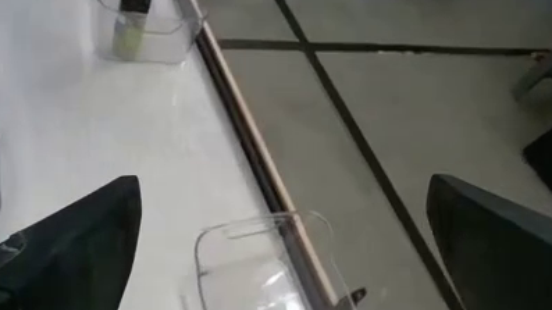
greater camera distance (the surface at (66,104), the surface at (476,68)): The surface at (476,68)
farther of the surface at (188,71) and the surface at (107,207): The surface at (188,71)
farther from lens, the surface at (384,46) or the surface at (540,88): The surface at (540,88)
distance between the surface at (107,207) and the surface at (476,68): 3.11 m
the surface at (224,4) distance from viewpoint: 2.26 m
